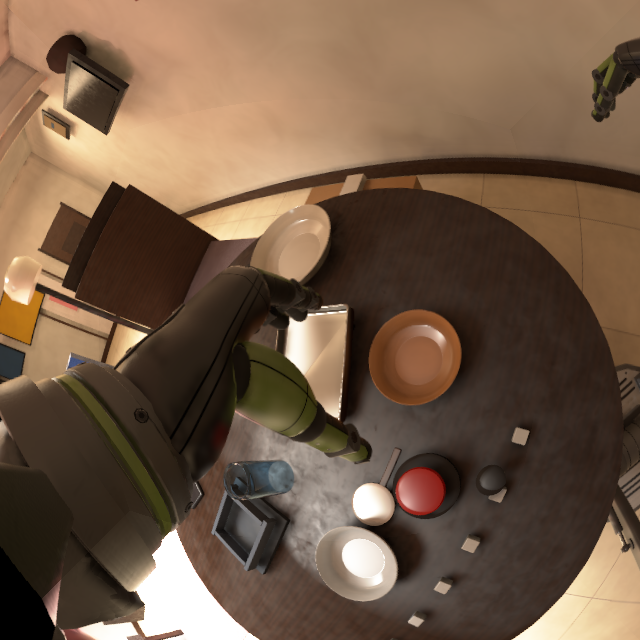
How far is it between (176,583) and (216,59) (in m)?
3.99

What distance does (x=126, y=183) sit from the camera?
10.295 feet

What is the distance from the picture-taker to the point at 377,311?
1.744 feet

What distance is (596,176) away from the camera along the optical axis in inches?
31.61

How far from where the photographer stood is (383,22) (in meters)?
0.67

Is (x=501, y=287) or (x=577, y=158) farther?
(x=577, y=158)

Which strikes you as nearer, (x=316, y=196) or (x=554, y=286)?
(x=554, y=286)

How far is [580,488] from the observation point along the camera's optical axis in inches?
8.87

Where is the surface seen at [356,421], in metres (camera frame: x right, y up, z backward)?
(0.065, -0.182, -0.479)

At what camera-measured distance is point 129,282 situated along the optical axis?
107.5 cm

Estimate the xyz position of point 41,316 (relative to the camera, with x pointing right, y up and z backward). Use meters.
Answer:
(-5.004, 0.063, -3.297)

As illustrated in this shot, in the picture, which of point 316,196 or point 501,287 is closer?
point 501,287

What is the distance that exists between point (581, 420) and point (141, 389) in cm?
48.7

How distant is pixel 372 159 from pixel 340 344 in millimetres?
1580

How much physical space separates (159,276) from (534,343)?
140.2 centimetres

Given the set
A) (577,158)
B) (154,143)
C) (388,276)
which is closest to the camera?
(388,276)

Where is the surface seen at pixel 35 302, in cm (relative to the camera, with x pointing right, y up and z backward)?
(-495.3, 30.5, -310.7)

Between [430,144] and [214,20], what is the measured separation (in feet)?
4.53

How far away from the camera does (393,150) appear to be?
1.47 meters

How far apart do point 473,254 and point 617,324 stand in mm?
989

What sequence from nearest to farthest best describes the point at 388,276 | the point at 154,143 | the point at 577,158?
the point at 388,276 < the point at 577,158 < the point at 154,143

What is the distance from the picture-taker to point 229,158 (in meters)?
2.09

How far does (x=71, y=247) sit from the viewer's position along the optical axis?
3496mm
